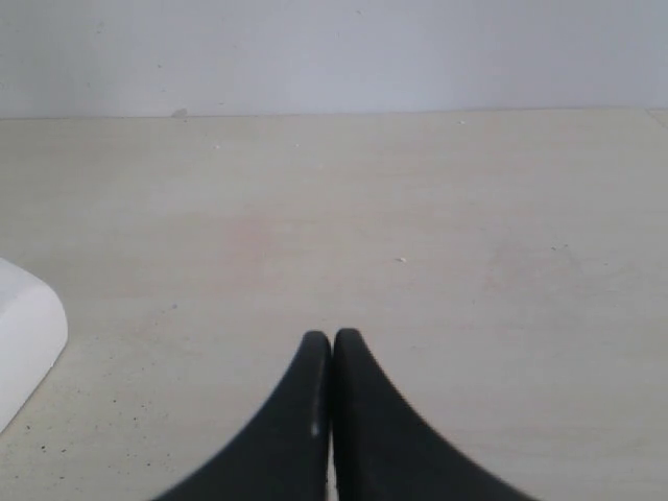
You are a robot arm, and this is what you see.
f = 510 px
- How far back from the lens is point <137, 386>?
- 33.3 cm
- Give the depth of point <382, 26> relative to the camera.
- 61.9 cm
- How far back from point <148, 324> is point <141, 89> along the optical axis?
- 28.9 cm
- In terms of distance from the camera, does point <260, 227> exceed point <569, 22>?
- no
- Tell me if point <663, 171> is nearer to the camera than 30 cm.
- no
